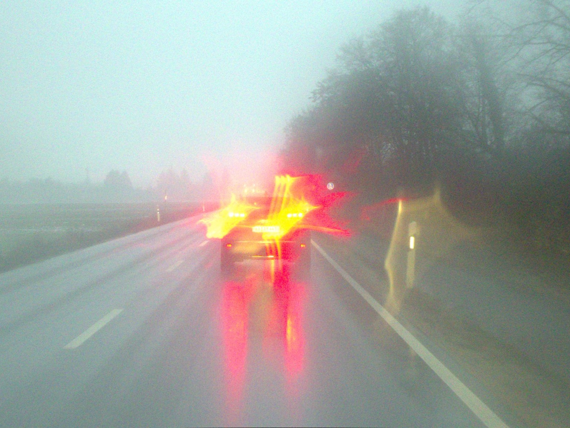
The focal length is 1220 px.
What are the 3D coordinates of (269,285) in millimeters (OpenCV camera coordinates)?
(-280, 1324, 22679)

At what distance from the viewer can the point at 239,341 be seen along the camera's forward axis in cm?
2267

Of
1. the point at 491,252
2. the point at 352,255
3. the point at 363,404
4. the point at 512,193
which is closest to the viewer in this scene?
the point at 363,404

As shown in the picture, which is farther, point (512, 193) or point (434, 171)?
point (434, 171)

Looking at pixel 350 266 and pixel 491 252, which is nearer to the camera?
pixel 350 266

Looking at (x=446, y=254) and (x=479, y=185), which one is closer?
(x=446, y=254)

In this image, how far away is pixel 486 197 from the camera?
36184 mm

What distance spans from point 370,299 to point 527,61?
865 inches

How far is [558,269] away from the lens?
25549mm

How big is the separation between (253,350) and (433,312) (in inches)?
237

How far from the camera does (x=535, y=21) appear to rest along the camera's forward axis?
1558 inches

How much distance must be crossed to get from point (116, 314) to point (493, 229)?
22.5m

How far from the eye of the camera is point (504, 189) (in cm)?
3600

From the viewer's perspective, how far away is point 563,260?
25.3 metres

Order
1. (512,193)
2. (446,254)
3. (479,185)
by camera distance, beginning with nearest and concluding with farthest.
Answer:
(446,254)
(512,193)
(479,185)

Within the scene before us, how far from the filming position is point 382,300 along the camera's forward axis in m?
17.8

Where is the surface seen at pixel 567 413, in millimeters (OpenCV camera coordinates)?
(2141, 1499, 9278)

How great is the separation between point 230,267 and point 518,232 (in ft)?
34.9

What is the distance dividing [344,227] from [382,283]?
180 centimetres

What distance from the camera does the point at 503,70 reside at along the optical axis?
39088 millimetres

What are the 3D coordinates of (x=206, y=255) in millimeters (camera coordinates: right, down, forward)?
(-1454, 760, 22561)

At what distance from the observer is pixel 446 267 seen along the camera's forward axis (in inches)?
773

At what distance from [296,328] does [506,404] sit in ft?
44.3
